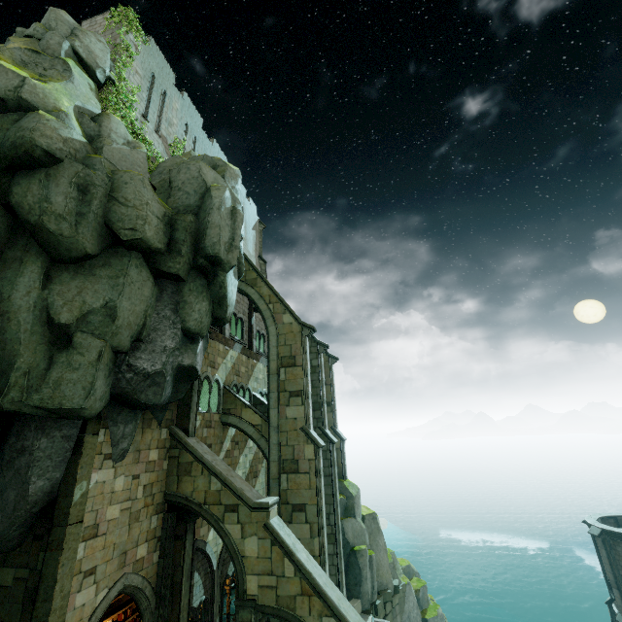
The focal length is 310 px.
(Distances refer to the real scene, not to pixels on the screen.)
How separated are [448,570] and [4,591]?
91011mm

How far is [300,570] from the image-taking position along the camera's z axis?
10539 millimetres

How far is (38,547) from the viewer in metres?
8.93

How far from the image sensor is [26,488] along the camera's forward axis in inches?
345

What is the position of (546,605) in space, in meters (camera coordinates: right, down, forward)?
(43.86, 54.89, 57.88)

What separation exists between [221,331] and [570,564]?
3806 inches

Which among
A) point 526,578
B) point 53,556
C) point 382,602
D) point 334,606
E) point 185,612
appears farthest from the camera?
point 526,578

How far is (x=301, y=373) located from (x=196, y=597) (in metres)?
10.8

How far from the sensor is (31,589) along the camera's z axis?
28.1 feet

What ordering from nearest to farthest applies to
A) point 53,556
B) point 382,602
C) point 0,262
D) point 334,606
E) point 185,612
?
point 53,556
point 0,262
point 334,606
point 185,612
point 382,602

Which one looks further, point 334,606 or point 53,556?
point 334,606

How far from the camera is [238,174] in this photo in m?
16.2

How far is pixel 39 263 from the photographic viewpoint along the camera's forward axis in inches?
371

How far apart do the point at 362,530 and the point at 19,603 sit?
18.2 meters

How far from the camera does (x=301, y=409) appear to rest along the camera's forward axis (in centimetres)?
1656

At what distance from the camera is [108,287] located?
10.1 m

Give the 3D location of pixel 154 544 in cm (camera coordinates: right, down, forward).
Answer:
(-590, 879, 1170)

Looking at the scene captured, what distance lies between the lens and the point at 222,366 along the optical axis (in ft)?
60.1

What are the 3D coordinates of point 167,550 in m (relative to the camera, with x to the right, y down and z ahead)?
(-5.47, 9.15, 11.88)

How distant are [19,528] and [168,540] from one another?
503 centimetres

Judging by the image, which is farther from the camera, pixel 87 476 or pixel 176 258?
pixel 176 258

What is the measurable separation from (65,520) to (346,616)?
29.5 feet

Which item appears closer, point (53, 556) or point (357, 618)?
point (53, 556)
